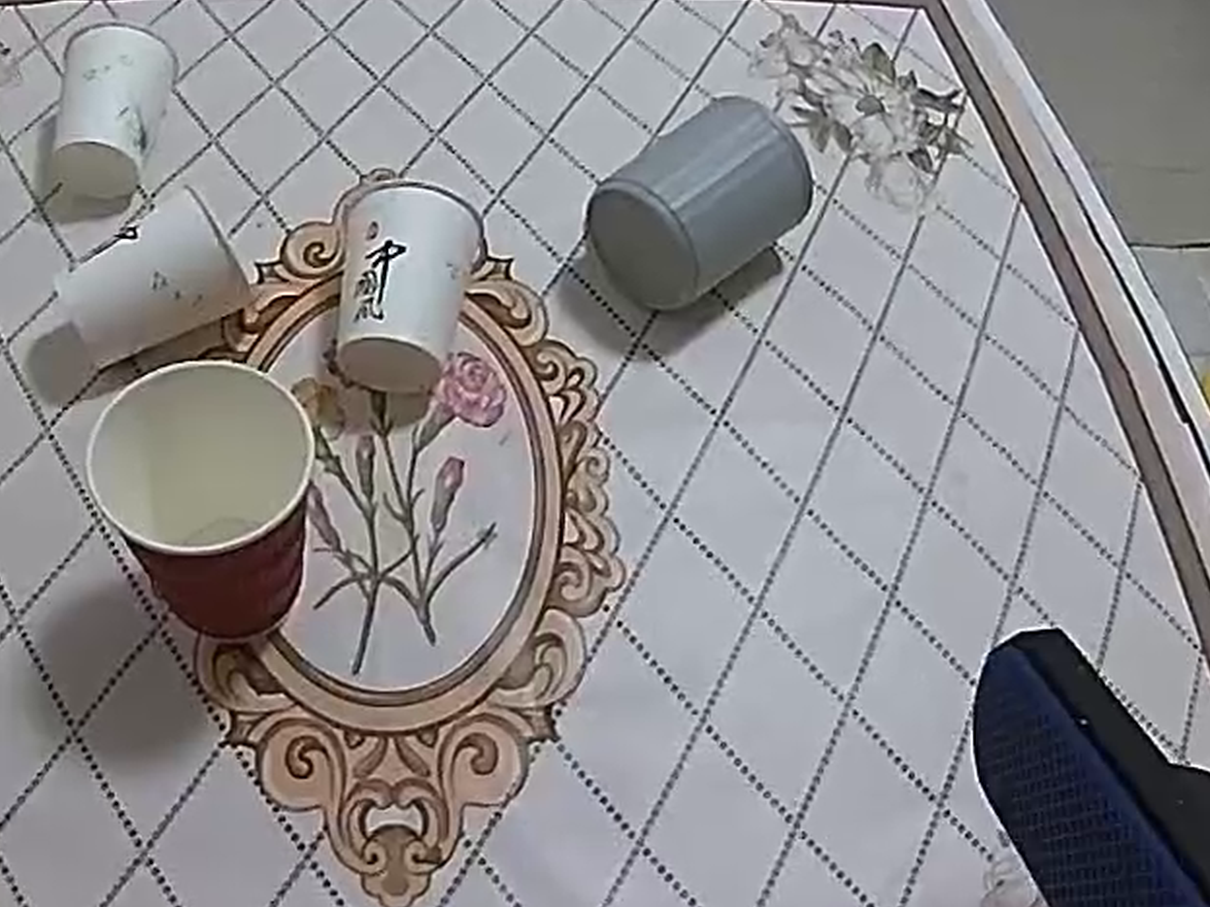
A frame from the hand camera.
If the frame were rotated by one half-turn, where would the white paper cup at (146,292) sit relative to the grey ribbed cup at (700,204), left or right?
Right.
If I tell a helper to swap the printed white cup at (403,282) with the grey ribbed cup at (700,204), in which direction would they carry the grey ribbed cup at (700,204) across the image, left or right?
Left.
If a laser pointer's dot moved from the white paper cup at (146,292) to the printed white cup at (403,282) on a screen displaying this picture, would it travel left or right?
Right.
Seen by the camera, which item is not farther right, the oval medallion or the red cup at (208,502)?
The red cup.
Suppose a tracker confused the two and placed the oval medallion at the red cup at (208,502)'s location. In the image, is its error toward the left or right?
Left.
